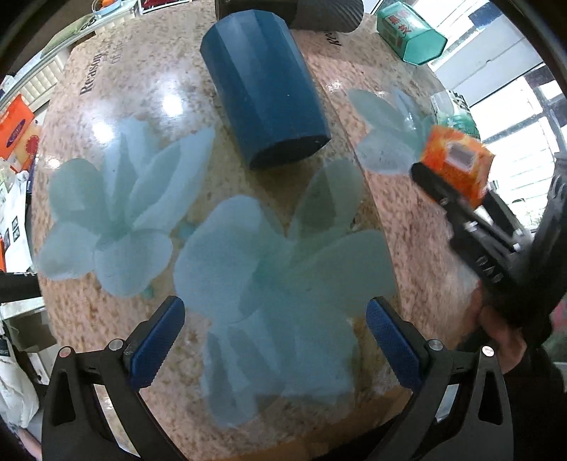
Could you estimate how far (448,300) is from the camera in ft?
0.64

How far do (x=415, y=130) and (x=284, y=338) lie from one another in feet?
0.89

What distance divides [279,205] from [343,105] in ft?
0.43

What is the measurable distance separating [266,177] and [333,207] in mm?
58

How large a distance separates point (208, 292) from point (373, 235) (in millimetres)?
140

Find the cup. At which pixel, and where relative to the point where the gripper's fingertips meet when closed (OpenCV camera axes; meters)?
(457, 160), offset (0.128, -0.089, -0.020)

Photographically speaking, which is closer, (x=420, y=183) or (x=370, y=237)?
(x=420, y=183)

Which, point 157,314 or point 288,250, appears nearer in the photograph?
point 157,314

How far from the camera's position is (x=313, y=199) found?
0.17 metres

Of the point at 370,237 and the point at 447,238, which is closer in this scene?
the point at 370,237

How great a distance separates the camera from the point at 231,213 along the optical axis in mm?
152

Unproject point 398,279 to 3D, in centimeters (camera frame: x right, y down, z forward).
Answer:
(11.1, 4.0, 17.8)

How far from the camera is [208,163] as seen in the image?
15.2cm

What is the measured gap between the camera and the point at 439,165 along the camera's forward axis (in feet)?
0.40

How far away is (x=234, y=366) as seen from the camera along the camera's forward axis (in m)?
0.14

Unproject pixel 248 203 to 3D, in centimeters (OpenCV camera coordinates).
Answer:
(-2.2, -2.3, 15.6)

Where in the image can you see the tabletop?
(117, 89)

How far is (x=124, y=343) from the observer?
0.202 feet

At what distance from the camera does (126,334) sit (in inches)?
4.90
